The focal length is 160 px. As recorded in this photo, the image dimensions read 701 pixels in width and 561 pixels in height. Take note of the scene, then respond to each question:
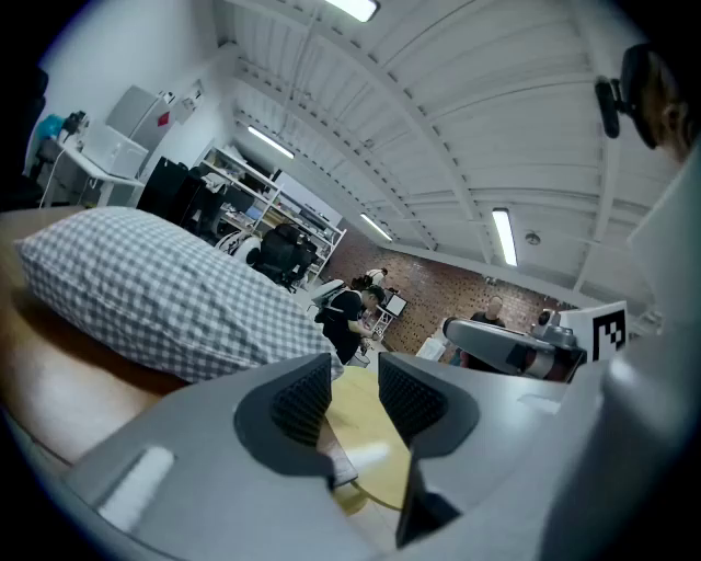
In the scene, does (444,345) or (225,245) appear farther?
(444,345)

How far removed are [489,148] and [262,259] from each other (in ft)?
9.492

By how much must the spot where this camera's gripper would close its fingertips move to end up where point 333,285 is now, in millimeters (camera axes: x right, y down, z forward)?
(-236, 93, 1694)

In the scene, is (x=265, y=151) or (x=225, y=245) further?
(x=265, y=151)

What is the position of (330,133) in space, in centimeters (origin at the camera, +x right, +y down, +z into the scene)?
(-41.4, -239.1, 234.6)

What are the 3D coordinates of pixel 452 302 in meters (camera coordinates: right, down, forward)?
(2.065, 0.650, 3.153)

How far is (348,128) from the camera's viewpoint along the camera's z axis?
220.2cm

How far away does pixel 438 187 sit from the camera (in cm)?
246.1

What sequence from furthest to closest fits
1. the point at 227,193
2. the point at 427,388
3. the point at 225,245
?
the point at 227,193 → the point at 225,245 → the point at 427,388

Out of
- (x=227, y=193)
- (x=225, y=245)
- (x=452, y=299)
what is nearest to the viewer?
(x=225, y=245)

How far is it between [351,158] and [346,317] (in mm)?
2718

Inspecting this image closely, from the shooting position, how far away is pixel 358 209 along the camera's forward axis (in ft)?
14.457

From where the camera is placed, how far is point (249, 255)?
1.337m

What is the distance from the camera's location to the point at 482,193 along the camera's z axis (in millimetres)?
2013

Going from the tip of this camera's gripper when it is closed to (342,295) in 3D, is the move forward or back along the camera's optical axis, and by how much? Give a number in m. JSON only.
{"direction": "forward", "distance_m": 1.622}

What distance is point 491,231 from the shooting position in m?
2.470

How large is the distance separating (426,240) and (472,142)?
8.818 ft

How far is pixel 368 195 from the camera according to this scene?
3858 millimetres

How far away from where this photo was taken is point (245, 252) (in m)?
1.298

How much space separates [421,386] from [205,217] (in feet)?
8.922

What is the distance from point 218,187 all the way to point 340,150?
2.036 meters

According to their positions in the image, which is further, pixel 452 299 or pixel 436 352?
pixel 452 299

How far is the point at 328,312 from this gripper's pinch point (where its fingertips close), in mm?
1663

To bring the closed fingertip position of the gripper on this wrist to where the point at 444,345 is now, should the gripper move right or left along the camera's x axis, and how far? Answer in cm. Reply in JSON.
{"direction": "right", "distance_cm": 155.7}

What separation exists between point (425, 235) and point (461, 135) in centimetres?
263.5

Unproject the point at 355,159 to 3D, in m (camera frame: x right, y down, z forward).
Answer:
(0.020, -2.061, 2.697)

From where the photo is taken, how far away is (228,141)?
2666mm
